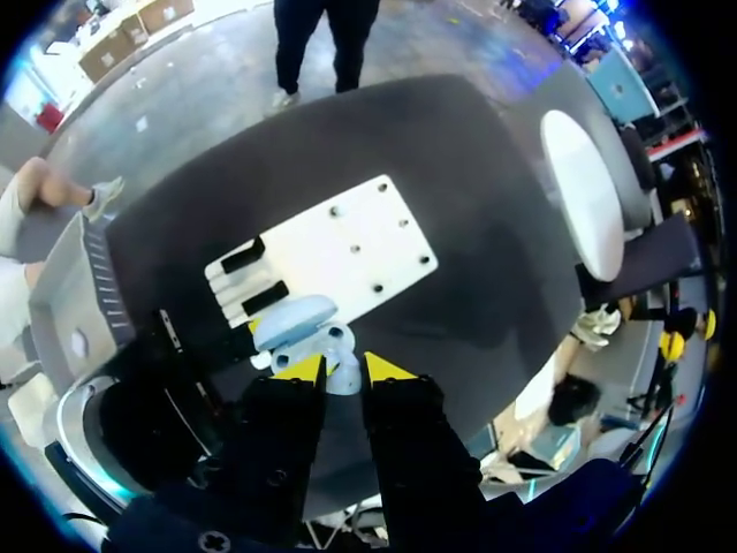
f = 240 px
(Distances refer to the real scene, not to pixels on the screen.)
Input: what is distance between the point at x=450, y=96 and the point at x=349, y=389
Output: 55.6 centimetres
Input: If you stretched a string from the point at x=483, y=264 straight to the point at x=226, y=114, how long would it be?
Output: 144.2 centimetres
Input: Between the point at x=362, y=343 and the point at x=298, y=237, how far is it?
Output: 16.6 centimetres
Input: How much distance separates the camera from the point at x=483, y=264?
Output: 36.4 centimetres
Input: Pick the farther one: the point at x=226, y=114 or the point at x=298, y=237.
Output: The point at x=226, y=114
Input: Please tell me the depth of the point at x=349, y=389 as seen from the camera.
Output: 10.4 centimetres
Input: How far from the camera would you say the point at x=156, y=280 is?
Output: 27.8 centimetres
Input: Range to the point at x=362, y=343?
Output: 32.2 centimetres
